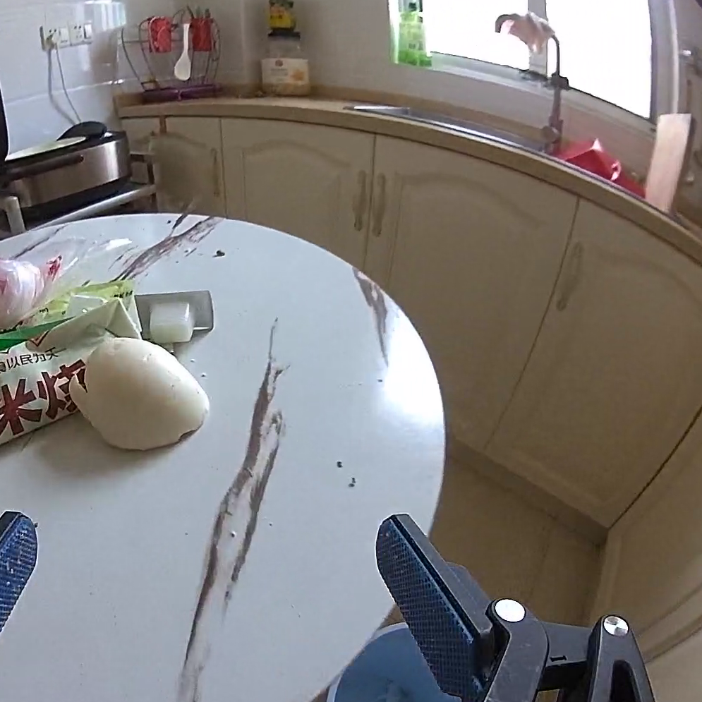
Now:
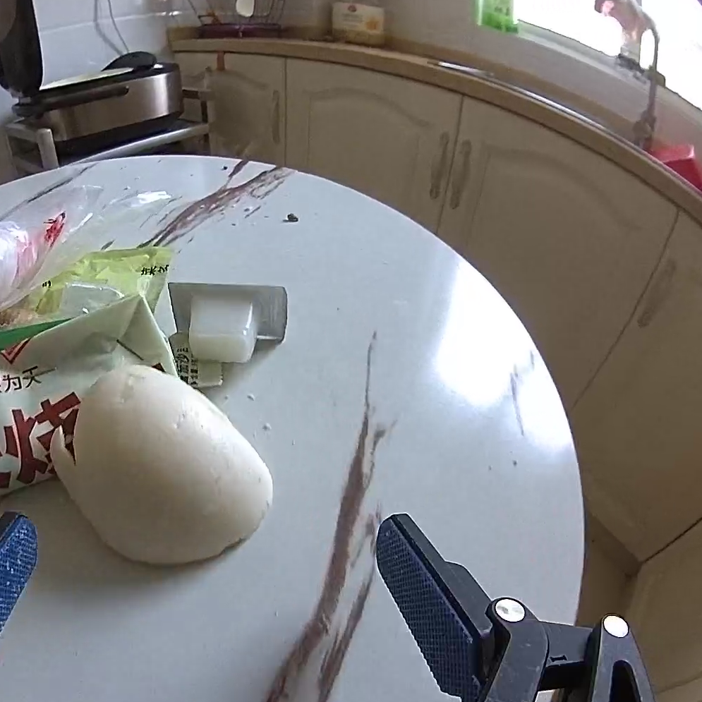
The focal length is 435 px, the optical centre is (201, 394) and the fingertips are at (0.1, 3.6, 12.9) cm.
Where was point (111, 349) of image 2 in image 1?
[102, 334]
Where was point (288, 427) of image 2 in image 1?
[217, 373]
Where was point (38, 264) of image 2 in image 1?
[46, 290]
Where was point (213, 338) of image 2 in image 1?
[165, 325]
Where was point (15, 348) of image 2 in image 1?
[40, 336]
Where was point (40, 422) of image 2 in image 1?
[60, 378]
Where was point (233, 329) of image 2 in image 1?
[178, 319]
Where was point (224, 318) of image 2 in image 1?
[171, 313]
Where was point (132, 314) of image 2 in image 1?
[114, 311]
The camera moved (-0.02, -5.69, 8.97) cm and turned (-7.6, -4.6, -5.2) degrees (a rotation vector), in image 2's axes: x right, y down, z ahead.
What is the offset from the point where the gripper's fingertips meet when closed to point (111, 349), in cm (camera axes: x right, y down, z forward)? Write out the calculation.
Same point in image 1: (102, 334)
Lens distortion: small
Without the rotation = (102, 334) rotated by (7.6, 4.6, 5.2) degrees = (144, 268)
Parallax in y = 268 - 349 = -81 px
Pixels from centre = 268 - 394 = -126 px
Depth = (focal length * move down - pixels from centre * move ahead) / parallax = (435 * (-5.69) - (-126) * 8.97) / (-81) = (-2475.15 - (-1130.22)) / (-81) = -1344.93 / (-81) = 16.6 cm
Right of the camera = (x - centre x) * depth / focal length = (111 - 201) * 16.6 / 435 = -3.4 cm
Down from the camera = (y - centre y) * depth / focal length = (349 - 394) * 16.6 / 435 = -1.7 cm
Offset = (right, down, depth) - fingertips = (-3.4, -1.7, 16.6) - (0.1, 3.6, 12.9) = (-3.5, -5.3, 3.7) cm
Is that point where the fingertips would close? no
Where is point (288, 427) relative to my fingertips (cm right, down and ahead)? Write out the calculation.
Same point in image 1: (217, 373)
Lens distortion: small
Without the rotation = (217, 373) rotated by (7.6, 4.6, 5.2) degrees = (257, 317)
Parallax in y = 317 - 427 = -110 px
Pixels from centre = 317 - 394 = -77 px
Depth = (focal length * move down - pixels from centre * move ahead) / parallax = (435 * (-5.69) - (-77) * 8.97) / (-110) = (-2475.15 - (-690.69)) / (-110) = -1784.46 / (-110) = 16.2 cm
Right of the camera = (x - centre x) * depth / focal length = (288 - 201) * 16.2 / 435 = 3.2 cm
Down from the camera = (y - centre y) * depth / focal length = (427 - 394) * 16.2 / 435 = 1.2 cm
Offset = (right, down, depth) - fingertips = (3.2, 1.2, 16.2) - (0.1, 3.6, 12.9) = (3.1, -2.4, 3.3) cm
Is that point where the fingertips would close? no
